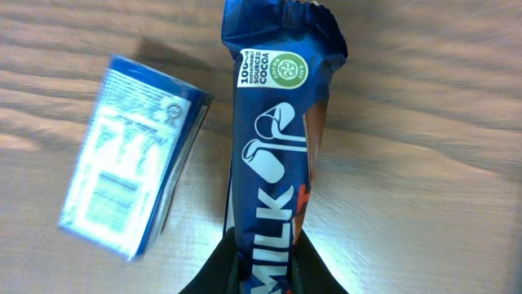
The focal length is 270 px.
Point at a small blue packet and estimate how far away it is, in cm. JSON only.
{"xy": [151, 106], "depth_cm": 10.3}
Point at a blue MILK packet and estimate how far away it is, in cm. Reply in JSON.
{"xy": [281, 36], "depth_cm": 6.5}
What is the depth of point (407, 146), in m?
0.123
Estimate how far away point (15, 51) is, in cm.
12.9
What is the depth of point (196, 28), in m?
0.123
